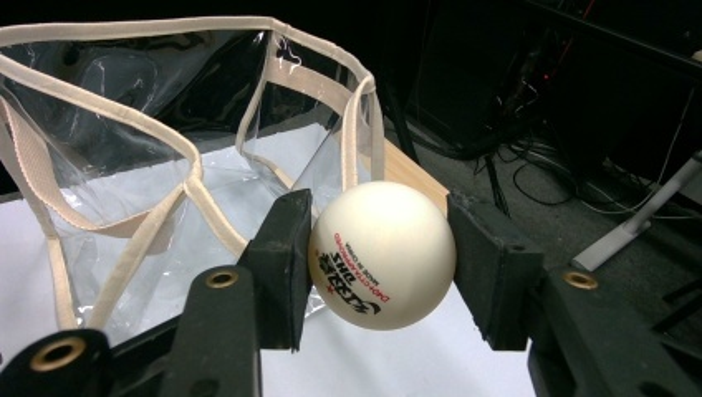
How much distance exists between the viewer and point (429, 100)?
1.600m

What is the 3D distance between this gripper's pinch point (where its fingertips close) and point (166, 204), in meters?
0.125

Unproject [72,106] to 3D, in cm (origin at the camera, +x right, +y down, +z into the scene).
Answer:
(-18.1, -6.0, 23.3)

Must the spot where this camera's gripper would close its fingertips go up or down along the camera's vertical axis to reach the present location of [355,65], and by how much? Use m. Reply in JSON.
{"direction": "up", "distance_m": 0.114}

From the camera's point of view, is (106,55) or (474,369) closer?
(106,55)

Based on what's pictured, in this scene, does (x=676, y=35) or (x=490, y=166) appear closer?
(x=676, y=35)

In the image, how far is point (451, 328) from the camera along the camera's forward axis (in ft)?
1.105

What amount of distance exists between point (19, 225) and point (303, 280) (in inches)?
16.55

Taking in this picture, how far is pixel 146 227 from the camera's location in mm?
187

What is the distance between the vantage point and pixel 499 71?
1.349 m

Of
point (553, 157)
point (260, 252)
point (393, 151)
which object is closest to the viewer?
point (260, 252)

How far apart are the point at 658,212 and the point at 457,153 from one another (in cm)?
78.5

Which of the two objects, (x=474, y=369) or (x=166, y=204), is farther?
(x=474, y=369)

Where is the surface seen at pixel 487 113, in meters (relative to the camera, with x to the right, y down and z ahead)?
(0.572, -0.353, 1.497)

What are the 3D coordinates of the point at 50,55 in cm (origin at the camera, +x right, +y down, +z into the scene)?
(-20.4, -9.7, 24.3)

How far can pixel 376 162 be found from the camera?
270 millimetres

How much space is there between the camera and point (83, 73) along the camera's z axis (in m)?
0.266

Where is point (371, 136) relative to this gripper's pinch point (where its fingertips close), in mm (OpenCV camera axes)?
(6, -50, 143)

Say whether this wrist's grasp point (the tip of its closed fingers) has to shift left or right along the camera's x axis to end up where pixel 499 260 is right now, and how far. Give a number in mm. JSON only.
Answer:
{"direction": "right", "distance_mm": 21}

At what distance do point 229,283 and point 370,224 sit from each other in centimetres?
3.5

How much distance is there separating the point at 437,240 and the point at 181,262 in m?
0.329

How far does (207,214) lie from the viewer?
16.9 cm

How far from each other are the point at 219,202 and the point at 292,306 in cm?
37.0

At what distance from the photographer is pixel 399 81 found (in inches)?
58.52

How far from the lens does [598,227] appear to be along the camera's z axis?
141.0 centimetres

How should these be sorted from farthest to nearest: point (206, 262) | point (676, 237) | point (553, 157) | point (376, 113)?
1. point (553, 157)
2. point (676, 237)
3. point (206, 262)
4. point (376, 113)

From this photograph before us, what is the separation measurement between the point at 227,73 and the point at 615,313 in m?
0.366
